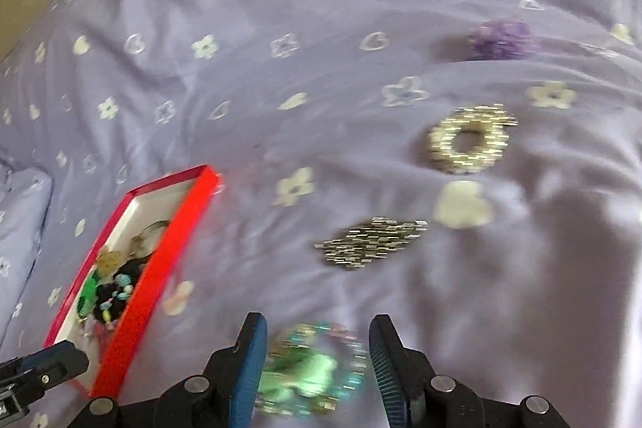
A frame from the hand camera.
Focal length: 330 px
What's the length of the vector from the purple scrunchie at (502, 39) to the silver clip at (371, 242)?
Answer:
Approximately 9.9 inches
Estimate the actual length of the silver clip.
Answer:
Approximately 2.6 inches
